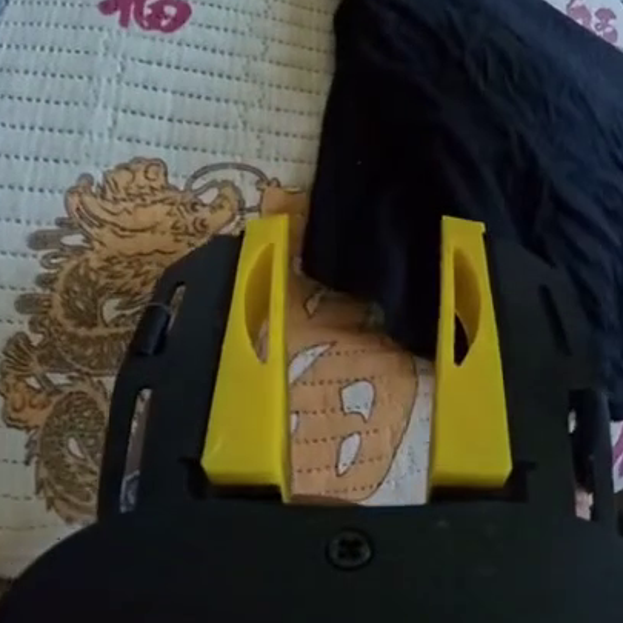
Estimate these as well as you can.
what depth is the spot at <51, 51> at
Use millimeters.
~152 millimeters

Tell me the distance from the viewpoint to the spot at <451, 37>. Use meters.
~0.193 meters

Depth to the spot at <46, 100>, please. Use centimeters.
~15.3 centimeters

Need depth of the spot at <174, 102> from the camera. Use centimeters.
~17.6 centimeters

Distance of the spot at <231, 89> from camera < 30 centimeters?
yes

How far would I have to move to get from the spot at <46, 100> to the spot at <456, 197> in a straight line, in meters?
~0.190 meters

